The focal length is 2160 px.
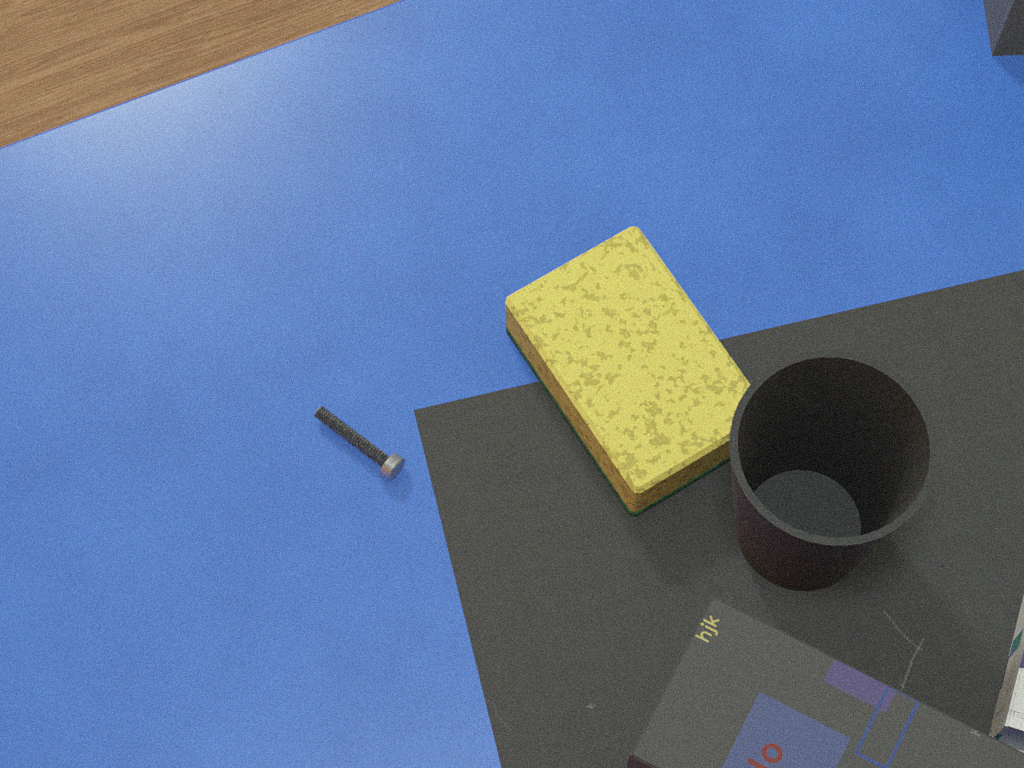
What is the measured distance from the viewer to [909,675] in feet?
2.813

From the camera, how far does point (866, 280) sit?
0.922 metres

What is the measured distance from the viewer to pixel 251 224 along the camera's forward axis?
93.3cm

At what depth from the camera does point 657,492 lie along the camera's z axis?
2.843 feet

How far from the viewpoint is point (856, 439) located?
848 millimetres

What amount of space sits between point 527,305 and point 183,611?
186 millimetres

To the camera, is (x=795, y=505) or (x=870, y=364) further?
(x=795, y=505)

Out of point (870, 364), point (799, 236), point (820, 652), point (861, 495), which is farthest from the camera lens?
point (799, 236)

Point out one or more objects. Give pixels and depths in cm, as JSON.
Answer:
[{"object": "bolt", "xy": [362, 444], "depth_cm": 88.7}]

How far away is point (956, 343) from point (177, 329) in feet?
1.080

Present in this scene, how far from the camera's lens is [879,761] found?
2.151 ft

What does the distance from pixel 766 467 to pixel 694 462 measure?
33mm

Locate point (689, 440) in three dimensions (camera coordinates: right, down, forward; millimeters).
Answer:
(71, 22, 859)

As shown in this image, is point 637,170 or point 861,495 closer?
point 861,495

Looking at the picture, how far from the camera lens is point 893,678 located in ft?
2.812

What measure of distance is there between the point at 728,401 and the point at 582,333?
6.5cm

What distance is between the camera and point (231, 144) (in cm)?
94.7

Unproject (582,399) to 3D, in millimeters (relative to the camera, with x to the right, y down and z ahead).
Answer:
(28, 6, 866)
